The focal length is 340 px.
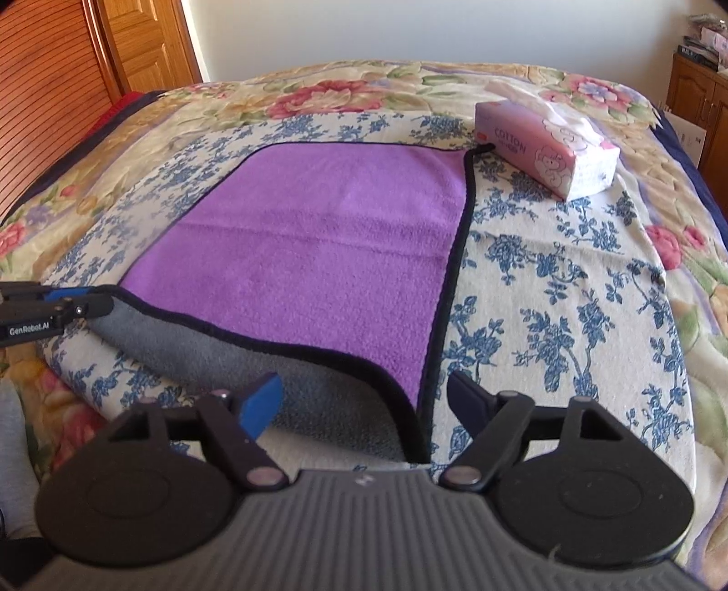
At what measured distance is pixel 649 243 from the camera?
227mm

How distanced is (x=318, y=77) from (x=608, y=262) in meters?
0.779

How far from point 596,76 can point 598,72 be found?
2.1 centimetres

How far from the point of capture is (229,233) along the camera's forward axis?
0.284 meters

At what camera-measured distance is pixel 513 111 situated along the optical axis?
0.293 m

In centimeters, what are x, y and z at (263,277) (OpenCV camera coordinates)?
(-7.7, -1.6, 24.2)

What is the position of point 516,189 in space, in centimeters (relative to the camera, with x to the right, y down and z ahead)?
(14.9, -10.9, 29.9)

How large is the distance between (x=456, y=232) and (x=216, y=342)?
0.187 metres

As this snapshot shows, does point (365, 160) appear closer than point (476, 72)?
Yes

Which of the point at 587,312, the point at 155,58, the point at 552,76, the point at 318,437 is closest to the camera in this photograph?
the point at 318,437

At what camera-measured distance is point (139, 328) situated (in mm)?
206

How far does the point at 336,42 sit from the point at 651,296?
5.542ft

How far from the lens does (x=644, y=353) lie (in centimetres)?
16.8

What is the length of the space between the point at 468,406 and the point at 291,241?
0.667ft

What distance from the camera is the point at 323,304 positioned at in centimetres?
21.9

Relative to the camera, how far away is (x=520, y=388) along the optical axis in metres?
0.170

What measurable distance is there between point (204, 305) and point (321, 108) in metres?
0.499

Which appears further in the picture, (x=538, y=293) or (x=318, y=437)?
(x=538, y=293)

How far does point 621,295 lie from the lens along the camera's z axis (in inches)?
7.93

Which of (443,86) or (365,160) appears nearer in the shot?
(365,160)

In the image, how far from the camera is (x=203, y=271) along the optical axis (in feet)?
0.832

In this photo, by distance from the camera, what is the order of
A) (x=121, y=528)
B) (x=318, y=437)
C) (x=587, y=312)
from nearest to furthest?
(x=121, y=528)
(x=318, y=437)
(x=587, y=312)

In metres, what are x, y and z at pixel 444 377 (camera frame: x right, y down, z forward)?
(0.044, 0.044, 0.181)
